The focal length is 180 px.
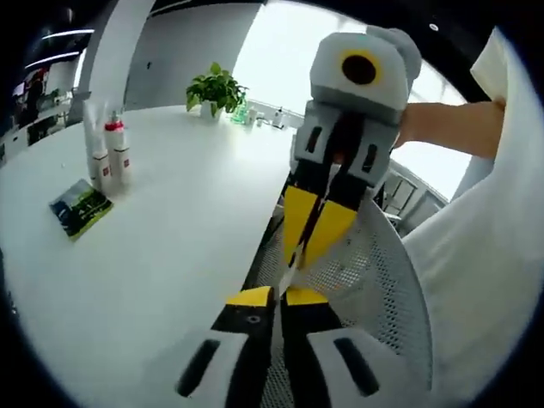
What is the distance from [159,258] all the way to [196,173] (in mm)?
262

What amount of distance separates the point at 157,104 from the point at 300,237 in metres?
3.424

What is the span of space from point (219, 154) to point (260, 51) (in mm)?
2322

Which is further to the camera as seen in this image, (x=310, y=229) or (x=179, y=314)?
(x=179, y=314)

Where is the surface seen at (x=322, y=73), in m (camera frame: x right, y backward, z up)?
(0.036, -0.103, 0.095)

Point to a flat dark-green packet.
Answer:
(79, 208)

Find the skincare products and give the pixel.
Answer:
(103, 152)

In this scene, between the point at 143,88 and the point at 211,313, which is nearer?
the point at 211,313

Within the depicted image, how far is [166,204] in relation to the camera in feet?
0.968

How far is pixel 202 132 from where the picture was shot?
0.733 m

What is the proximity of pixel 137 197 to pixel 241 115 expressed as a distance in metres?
1.086

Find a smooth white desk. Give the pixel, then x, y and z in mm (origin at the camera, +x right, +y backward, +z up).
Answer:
(161,246), at (-161, -222, -62)

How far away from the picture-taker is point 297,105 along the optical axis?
2161mm

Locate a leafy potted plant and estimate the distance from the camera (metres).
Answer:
[216,90], 0.884 metres

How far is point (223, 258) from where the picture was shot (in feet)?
0.819

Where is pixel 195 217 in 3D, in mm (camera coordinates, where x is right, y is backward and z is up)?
(-133, -297, -24)

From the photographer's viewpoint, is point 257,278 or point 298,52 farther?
point 298,52

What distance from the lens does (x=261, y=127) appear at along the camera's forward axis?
1258 mm

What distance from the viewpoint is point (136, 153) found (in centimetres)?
40.9

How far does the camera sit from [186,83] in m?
2.123

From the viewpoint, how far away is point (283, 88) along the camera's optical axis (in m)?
2.083
